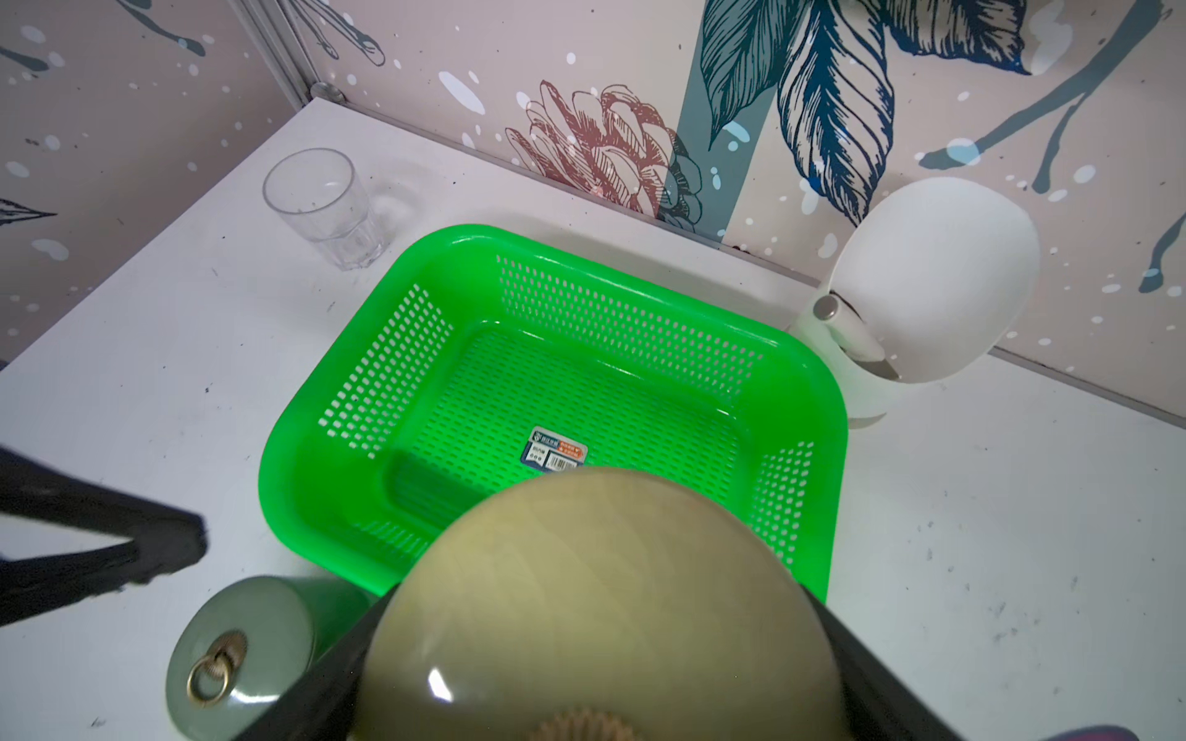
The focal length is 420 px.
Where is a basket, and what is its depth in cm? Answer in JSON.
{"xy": [513, 364], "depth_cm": 42.2}
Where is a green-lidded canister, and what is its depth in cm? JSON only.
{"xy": [269, 623], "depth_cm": 24.8}
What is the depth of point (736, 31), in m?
0.366
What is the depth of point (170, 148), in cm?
49.7
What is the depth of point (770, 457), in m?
0.364
